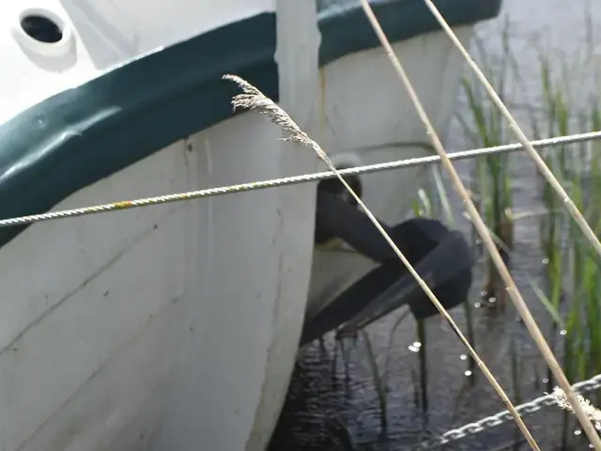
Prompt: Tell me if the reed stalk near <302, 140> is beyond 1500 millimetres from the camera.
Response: Yes.

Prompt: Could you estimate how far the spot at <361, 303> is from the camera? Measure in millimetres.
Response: Its depth is about 2796 millimetres.

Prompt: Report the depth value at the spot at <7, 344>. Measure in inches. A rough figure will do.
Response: Depth: 87 inches.

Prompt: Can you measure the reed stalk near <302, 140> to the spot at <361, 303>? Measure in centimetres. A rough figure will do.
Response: Just about 78 centimetres.

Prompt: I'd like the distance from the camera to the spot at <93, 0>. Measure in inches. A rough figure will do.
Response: Estimated at 94 inches.

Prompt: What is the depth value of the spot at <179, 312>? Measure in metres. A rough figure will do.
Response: Maybe 2.55 metres.

